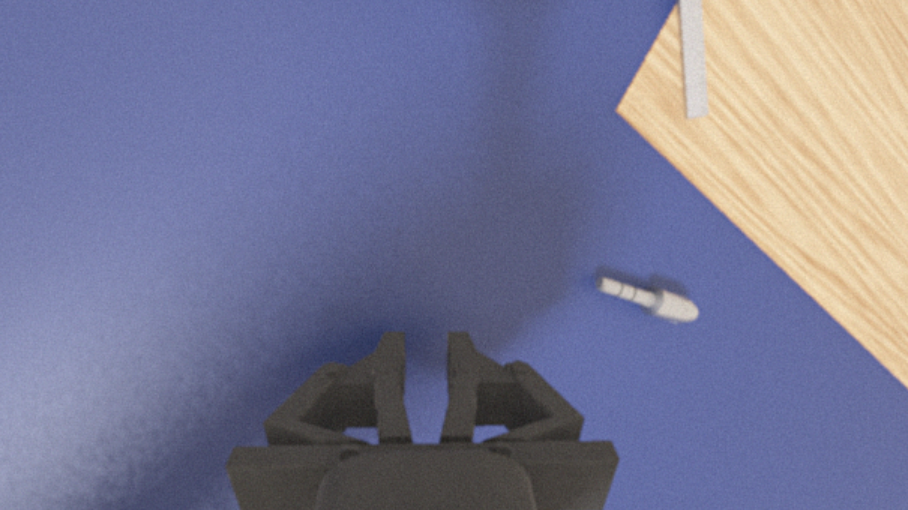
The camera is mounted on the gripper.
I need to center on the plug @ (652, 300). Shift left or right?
Right

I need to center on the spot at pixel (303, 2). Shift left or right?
Left

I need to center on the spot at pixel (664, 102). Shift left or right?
Right

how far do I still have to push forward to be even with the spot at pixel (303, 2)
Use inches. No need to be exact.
About 2 in

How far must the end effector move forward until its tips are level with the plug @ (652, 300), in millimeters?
About 37 mm

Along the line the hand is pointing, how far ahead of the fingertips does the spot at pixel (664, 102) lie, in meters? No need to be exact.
About 0.08 m

